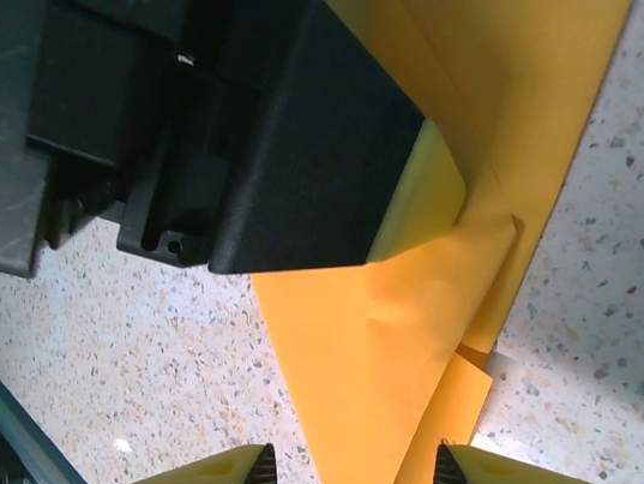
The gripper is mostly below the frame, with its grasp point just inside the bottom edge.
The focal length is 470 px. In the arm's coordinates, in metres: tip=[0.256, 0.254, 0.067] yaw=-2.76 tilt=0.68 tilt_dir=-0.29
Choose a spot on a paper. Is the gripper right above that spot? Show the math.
Paper: pixel (505, 75)
Spot straight below the gripper: (459, 397)
Gap right in the image ≈ 0.013 m
Gap up in the image ≈ 0.092 m
Image right, in the arm's axes = (cos(yaw), sin(yaw)) = (cos(-2.76), sin(-2.76)) = (-0.928, -0.372)
Image up, in the arm's axes = (-sin(yaw), cos(yaw)) = (0.372, -0.928)
Move = gap right * image right + gap up * image up = 0.013 * (-0.928, -0.372) + 0.092 * (0.372, -0.928) = (0.022, -0.090) m
Goal = tip + move = (0.256, 0.254) + (0.022, -0.090) = (0.278, 0.164) m
Length of the move = sqrt(0.022^2 + (-0.090)^2) = 0.093 m
Lined up (within 0.02 m)? 0.093 >= 0.02, so no
